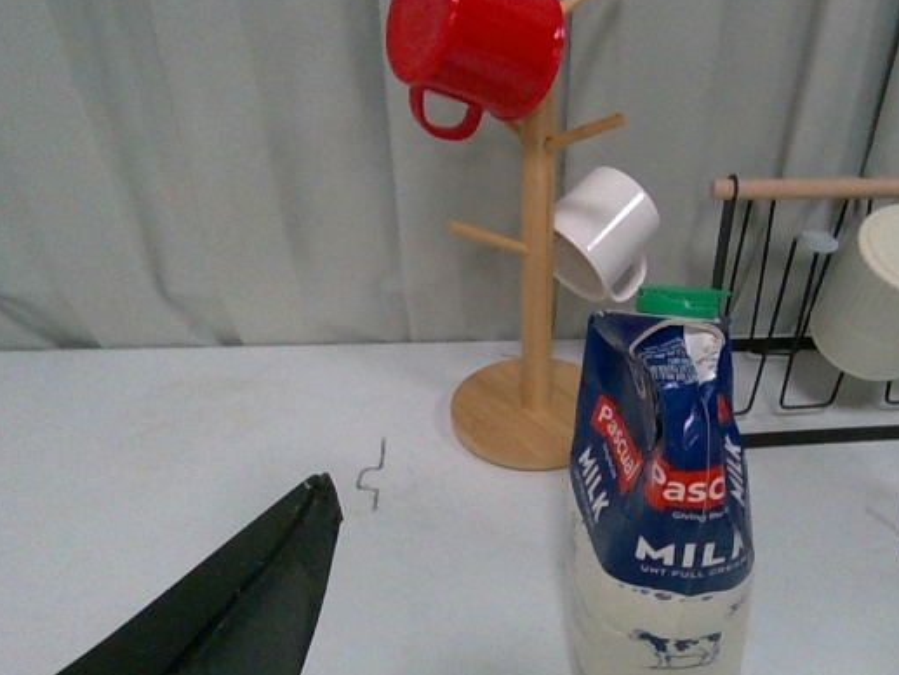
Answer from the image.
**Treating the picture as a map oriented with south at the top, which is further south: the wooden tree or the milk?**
the wooden tree

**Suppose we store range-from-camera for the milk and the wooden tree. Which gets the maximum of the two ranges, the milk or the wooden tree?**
the wooden tree

